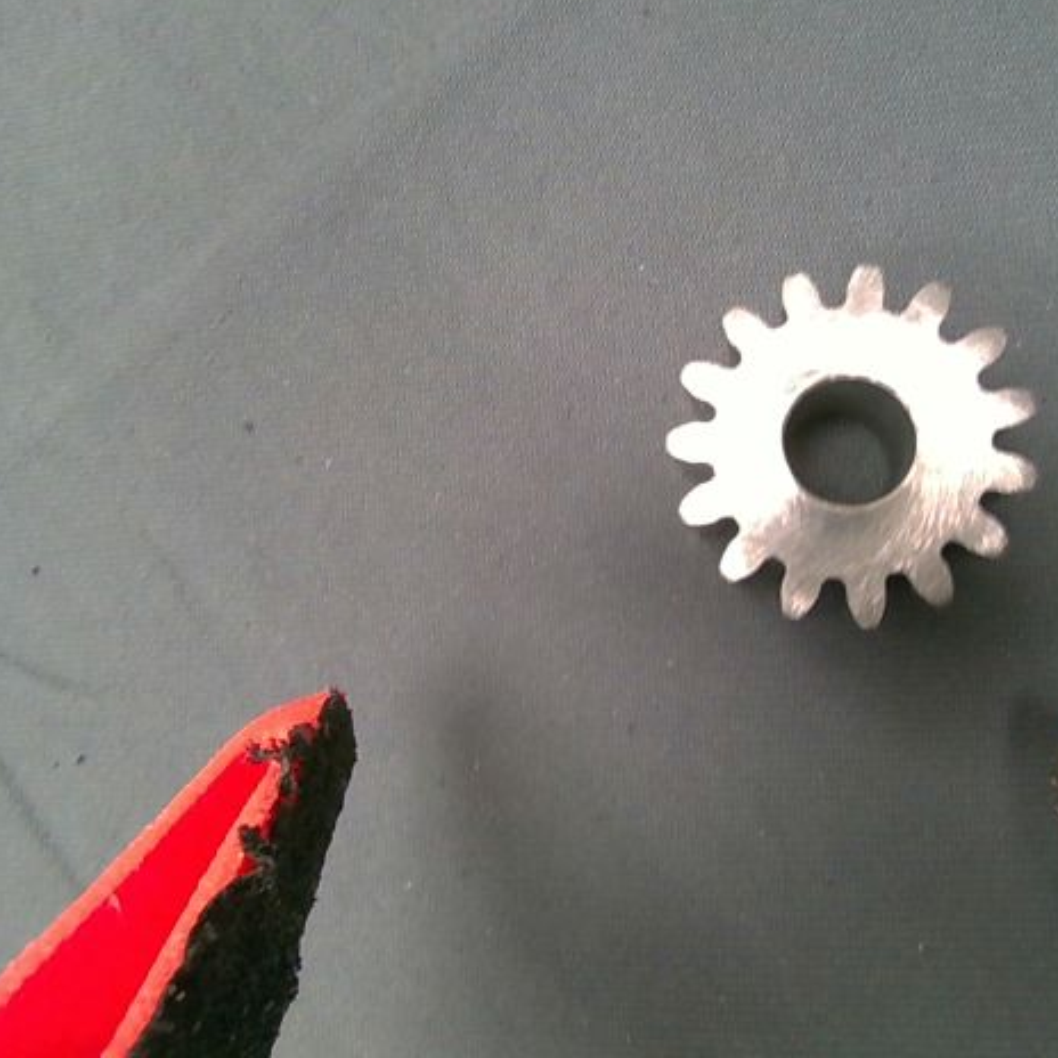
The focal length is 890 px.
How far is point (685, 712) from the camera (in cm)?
12.4
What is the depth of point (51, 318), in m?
0.142
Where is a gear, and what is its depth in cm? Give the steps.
Location: (860, 340)
Opposite edges: (715, 413), (1027, 489)
Span in the image = sqrt((1027 - 715)^2 + (489 - 413)^2) = 321 px
True span ≈ 3.7 cm
Depth = focal length * true span / span in the image = 890 * 3.7 / 321 = 10.3 cm
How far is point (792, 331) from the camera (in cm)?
10.5
